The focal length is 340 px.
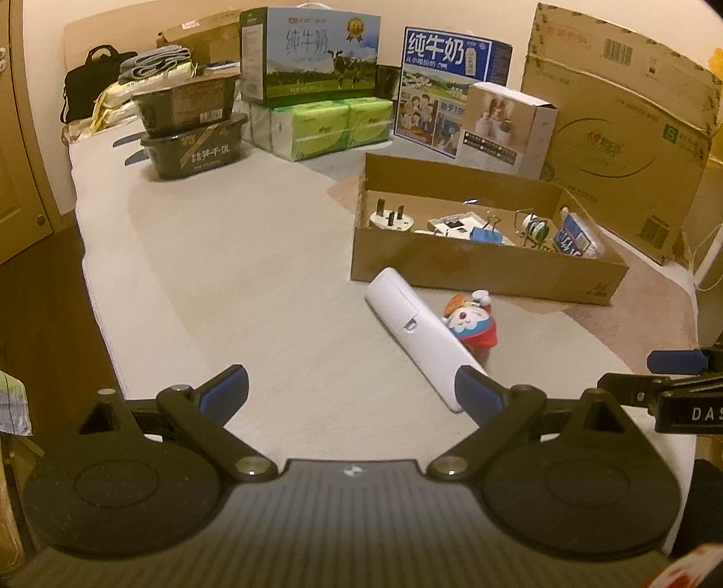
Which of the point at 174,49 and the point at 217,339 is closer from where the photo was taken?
the point at 217,339

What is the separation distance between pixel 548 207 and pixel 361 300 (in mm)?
386

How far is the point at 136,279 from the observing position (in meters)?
0.327

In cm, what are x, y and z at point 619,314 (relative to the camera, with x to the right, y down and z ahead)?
(34.9, 3.6, 33.9)

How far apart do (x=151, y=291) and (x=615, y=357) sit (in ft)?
1.690

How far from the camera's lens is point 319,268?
1.180 ft

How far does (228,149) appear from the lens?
55.8 centimetres

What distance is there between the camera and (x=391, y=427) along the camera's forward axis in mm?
231

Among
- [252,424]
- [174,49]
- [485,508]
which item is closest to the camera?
[485,508]

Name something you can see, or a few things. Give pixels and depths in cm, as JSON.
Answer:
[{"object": "white carton", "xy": [506, 127], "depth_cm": 47.4}, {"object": "large flattened cardboard sheet", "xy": [624, 136], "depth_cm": 40.8}, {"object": "white remote", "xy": [420, 335], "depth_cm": 27.1}, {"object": "cardboard box", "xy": [488, 267], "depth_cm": 32.1}]

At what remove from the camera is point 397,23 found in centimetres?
117.5

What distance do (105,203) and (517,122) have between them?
0.711 metres

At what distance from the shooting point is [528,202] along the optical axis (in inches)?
19.16

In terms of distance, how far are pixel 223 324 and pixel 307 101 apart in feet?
1.633

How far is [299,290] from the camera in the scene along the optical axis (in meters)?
0.333

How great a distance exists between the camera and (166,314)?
294 mm

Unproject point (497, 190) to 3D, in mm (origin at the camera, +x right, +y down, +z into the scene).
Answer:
(227, -151, 481)

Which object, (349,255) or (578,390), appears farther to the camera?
(349,255)
